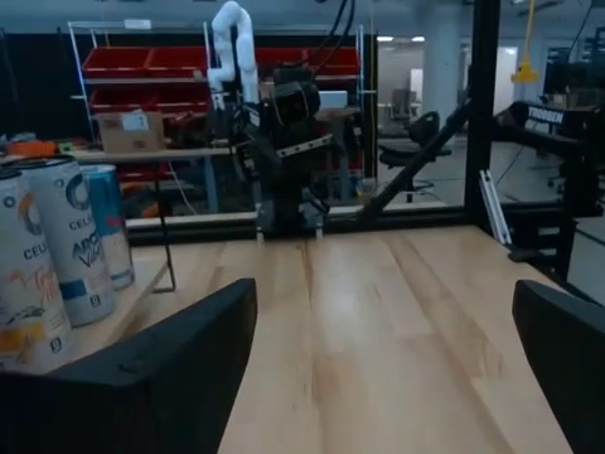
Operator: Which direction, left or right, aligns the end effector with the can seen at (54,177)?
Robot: left
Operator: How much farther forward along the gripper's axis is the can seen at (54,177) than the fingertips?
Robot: 239 millimeters
